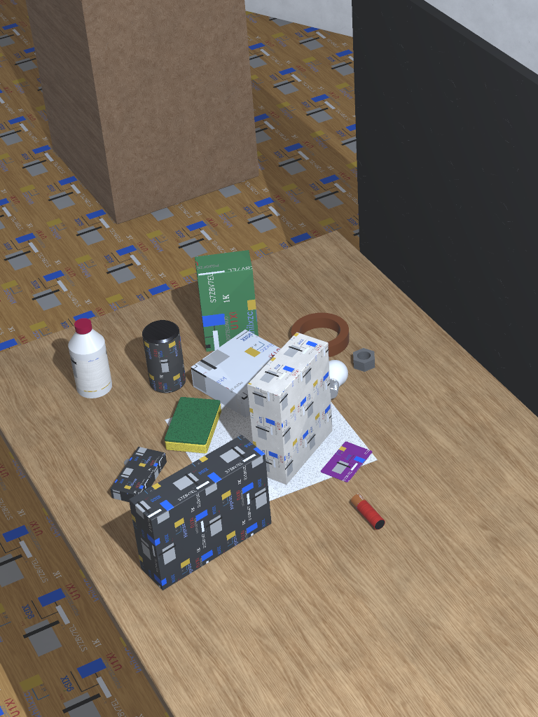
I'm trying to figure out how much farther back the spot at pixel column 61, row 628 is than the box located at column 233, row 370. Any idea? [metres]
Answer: 0.53 metres
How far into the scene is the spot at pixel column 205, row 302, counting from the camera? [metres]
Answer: 2.62 metres
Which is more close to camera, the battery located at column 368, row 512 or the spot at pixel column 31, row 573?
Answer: The battery located at column 368, row 512
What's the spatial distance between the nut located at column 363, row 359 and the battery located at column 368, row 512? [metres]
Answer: 0.41 metres
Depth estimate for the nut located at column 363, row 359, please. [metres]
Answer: 2.64 metres
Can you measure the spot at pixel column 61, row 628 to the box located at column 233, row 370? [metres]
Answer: 0.86 metres
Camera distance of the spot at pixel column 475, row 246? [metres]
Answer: 2.60 metres
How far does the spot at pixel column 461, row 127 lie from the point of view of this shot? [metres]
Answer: 2.50 metres
